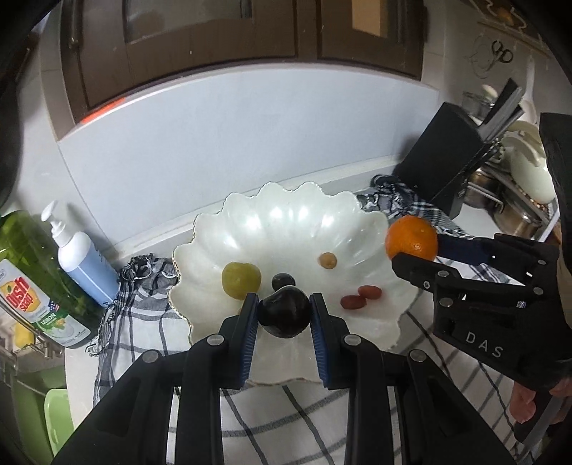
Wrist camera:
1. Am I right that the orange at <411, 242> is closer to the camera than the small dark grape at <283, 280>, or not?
Yes.
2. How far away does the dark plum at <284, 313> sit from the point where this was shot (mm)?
About 105mm from the camera.
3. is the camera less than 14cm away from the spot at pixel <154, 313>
No.
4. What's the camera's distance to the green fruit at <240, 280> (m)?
0.242m from the camera.
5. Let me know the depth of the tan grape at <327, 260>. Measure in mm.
286mm or so.
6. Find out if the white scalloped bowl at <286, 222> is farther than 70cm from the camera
No.
